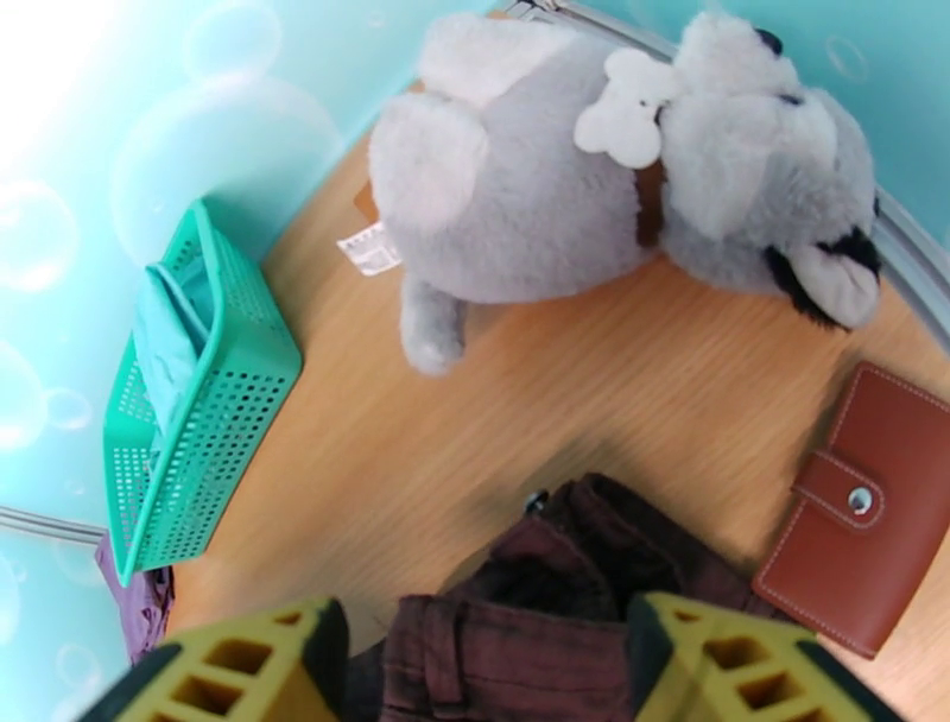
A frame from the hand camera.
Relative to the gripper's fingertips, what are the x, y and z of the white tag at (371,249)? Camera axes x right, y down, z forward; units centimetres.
[-5.9, -11.0, 14.7]
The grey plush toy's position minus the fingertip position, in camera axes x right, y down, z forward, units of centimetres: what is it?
[0.8, -11.7, 9.9]
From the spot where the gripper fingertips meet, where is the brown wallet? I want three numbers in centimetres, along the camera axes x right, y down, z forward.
[13.7, 2.6, 5.1]
